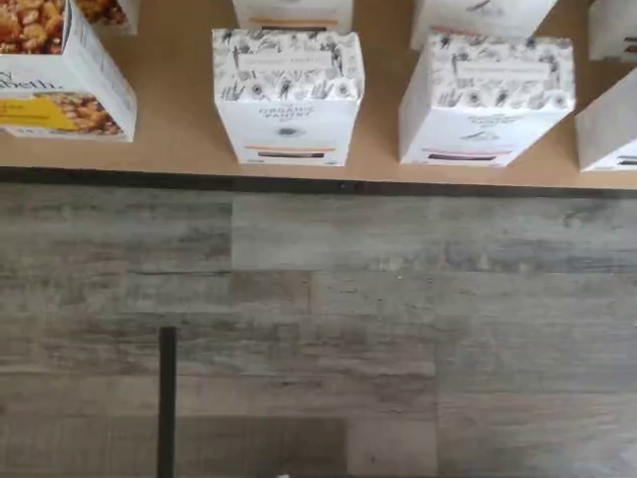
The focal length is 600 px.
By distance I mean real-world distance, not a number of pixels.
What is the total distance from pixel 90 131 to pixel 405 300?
0.401 metres

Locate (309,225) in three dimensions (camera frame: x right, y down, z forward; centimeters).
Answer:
(-2.2, -3.0, 73.9)

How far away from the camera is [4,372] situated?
0.700 m

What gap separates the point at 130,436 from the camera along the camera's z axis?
2.277ft

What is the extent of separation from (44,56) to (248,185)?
0.987 ft

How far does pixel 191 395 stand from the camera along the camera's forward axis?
0.703 meters

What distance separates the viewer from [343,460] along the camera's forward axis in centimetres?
69.5

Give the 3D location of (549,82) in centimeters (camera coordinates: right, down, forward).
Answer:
(18.7, -14.0, 50.5)

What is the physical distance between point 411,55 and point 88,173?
39.5cm

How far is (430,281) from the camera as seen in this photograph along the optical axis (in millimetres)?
731

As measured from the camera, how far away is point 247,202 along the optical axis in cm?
74.1

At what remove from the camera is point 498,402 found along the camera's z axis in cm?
70.8

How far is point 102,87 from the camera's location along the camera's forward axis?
56.0 cm

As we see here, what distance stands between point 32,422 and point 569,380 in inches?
24.70

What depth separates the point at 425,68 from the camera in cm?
52.8

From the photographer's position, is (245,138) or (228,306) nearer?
(245,138)

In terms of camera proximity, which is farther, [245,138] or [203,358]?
[203,358]

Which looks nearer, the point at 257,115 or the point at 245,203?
the point at 257,115

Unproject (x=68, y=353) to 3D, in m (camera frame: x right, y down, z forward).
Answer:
(-0.302, 0.120, 0.706)

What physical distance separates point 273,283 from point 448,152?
25.8 centimetres

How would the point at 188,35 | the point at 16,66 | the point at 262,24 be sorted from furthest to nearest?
the point at 188,35
the point at 262,24
the point at 16,66

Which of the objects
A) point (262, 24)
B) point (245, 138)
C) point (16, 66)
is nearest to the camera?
point (16, 66)

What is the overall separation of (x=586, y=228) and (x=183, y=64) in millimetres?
523
